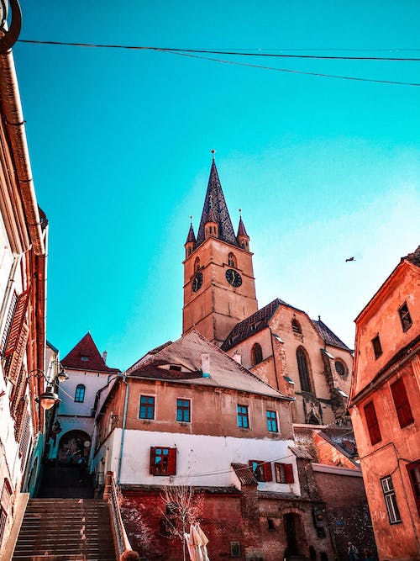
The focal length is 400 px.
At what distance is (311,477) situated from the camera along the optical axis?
22.7 meters

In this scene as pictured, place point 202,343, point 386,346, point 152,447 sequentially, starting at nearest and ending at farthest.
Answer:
point 386,346
point 152,447
point 202,343

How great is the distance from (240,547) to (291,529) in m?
3.78

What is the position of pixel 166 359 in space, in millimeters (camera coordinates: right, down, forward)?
(-2591, 4730, 23875)

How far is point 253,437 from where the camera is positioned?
892 inches

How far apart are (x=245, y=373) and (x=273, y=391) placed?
6.98 feet

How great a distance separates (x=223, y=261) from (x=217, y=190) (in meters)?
20.0

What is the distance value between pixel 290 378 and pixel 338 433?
24.4 feet

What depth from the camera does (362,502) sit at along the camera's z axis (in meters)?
23.2

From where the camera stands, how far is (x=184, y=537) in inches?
614

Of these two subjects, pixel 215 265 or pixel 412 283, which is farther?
pixel 215 265

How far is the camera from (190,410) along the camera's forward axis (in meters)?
21.7

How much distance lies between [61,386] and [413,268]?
29.3 meters

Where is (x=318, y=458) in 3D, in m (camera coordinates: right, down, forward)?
(7.60, 12.44, 27.84)

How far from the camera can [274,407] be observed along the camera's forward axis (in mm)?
24703

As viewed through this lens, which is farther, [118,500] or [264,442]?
[264,442]

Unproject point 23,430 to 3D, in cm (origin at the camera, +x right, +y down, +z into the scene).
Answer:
(-618, 495, 1319)

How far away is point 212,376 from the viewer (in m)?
23.9

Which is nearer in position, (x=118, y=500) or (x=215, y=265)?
(x=118, y=500)

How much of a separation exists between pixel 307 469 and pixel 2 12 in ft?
79.7

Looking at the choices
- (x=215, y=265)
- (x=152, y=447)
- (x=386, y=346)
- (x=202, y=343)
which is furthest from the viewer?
(x=215, y=265)

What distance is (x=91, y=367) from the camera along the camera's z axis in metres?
35.2

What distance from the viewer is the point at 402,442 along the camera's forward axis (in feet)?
43.4
